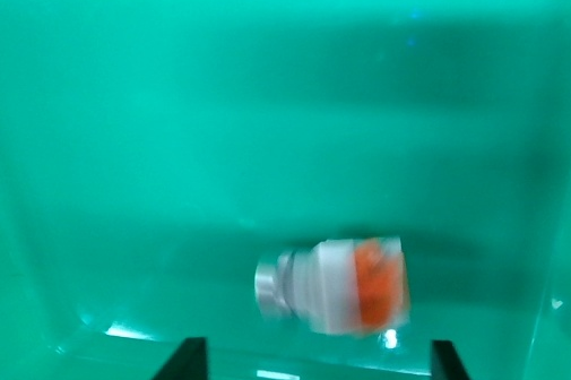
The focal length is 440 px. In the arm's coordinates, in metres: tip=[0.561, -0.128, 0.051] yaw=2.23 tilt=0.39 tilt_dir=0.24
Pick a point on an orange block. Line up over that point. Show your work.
Orange block: pixel (344, 284)
Where the gripper would land: (338, 287)
Error right in the picture ≈ 0.003 m
Error up in the picture ≈ 0.000 m
Picture right, in the arm's axes = (cos(yaw), sin(yaw)) = (cos(2.23), sin(2.23)) = (-0.612, 0.790)
Picture up, in the arm's axes = (-sin(yaw), cos(yaw)) = (-0.790, -0.612)
Move = error right × picture right + error up × picture up = 0.003 × (-0.612, 0.790) + 0.000 × (-0.790, -0.612) = (-0.002, 0.002) m
Target = tip + move = (0.561, -0.128) + (-0.002, 0.002) = (0.559, -0.126) m
Length of the move = √((-0.002)² + 0.002²) = 0.003 m
Lined up to begin with (within 0.02 m)? 0.003 < 0.02, so yes
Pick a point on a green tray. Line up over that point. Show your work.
Green tray: pixel (320, 81)
Where the gripper would land: (338, 287)
Error right in the picture ≈ -0.008 m
Error up in the picture ≈ 0.089 m
Picture right, in the arm's axes = (cos(yaw), sin(yaw)) = (cos(2.23), sin(2.23)) = (-0.612, 0.790)
Picture up, in the arm's axes = (-sin(yaw), cos(yaw)) = (-0.790, -0.612)
Move = error right × picture right + error up × picture up = -0.008 × (-0.612, 0.790) + 0.089 × (-0.790, -0.612) = (-0.065, -0.061) m
Target = tip + move = (0.561, -0.128) + (-0.065, -0.061) = (0.496, -0.189) m
Length of the move = √((-0.065)² + (-0.061)²) = 0.089 m
Lined up to begin with (within 0.02 m)? 0.089 ≥ 0.02, so no
